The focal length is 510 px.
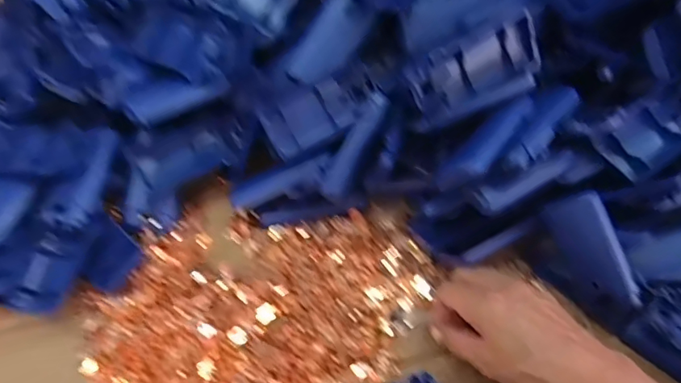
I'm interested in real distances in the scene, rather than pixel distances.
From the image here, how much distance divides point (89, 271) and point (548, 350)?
0.344 metres

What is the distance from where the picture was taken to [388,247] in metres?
0.425

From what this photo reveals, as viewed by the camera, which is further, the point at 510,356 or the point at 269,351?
the point at 269,351

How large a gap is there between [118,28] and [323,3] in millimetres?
194

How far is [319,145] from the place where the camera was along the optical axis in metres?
0.408

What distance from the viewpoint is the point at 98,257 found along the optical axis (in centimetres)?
40.4

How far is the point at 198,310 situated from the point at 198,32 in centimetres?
22.6

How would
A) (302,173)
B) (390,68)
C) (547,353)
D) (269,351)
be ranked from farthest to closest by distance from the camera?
(390,68)
(302,173)
(269,351)
(547,353)

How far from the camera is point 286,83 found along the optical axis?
424 millimetres

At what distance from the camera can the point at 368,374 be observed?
1.212 ft

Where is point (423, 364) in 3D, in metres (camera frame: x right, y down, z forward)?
(0.062, 0.130, 0.375)

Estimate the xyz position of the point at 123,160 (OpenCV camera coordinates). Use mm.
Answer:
(-184, -25, 431)

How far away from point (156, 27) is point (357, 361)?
31.9cm

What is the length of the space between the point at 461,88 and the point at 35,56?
0.341m

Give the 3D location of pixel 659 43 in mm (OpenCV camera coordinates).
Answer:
(226, -104, 377)

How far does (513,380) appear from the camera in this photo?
319mm

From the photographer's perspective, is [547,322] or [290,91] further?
[290,91]

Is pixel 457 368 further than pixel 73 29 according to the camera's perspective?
No

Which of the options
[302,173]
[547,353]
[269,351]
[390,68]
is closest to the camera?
[547,353]

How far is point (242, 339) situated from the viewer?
368 millimetres

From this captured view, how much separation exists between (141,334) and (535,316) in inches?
11.18

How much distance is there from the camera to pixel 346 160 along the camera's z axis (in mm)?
397

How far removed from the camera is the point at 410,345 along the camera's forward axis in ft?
1.258
